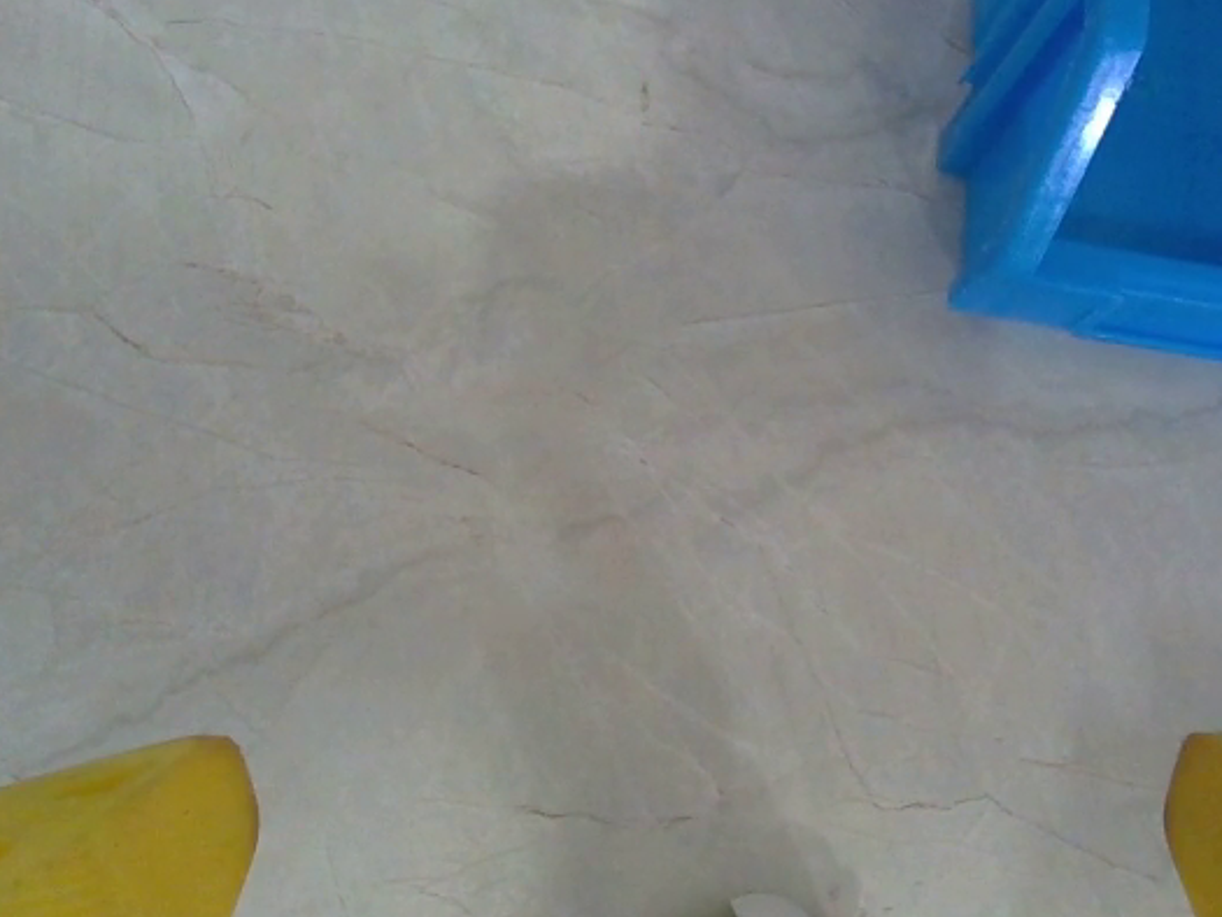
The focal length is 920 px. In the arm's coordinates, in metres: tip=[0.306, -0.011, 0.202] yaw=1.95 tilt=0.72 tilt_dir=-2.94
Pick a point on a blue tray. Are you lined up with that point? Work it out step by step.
Blue tray: at (1204, 136)
Where the gripper would land if lowered straight down: (613, 715)
Error right in the image ~ 0.214 m
Error up in the image ~ 0.201 m
Image right, in the arm's axes = (cos(yaw), sin(yaw)) = (cos(1.95), sin(1.95)) = (-0.370, 0.929)
Image up, in the arm's axes = (-sin(yaw), cos(yaw)) = (-0.929, -0.370)
Move = error right * image right + error up * image up = 0.214 * (-0.370, 0.929) + 0.201 * (-0.929, -0.370) = (-0.266, 0.124) m
New position = tip + move = (0.306, -0.011) + (-0.266, 0.124) = (0.040, 0.113) m
Length of the move = sqrt((-0.266)**2 + 0.124**2) = 0.293 m
Lined up (within 0.02 m)? 0.293 >= 0.02, so no
